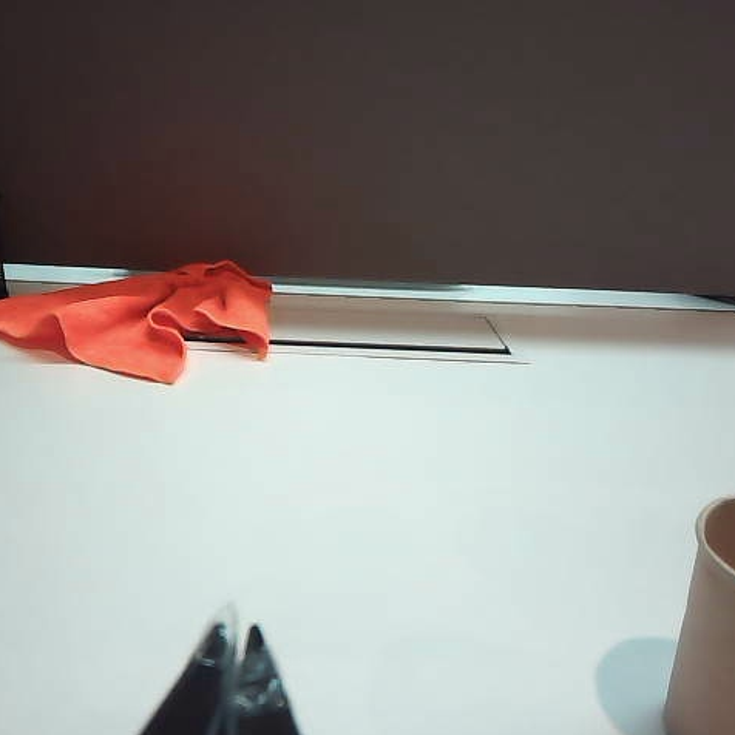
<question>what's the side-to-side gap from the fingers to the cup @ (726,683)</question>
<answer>It's 15.5 cm to the right.</answer>
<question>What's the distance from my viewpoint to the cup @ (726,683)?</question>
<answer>24.3 cm from the camera.</answer>
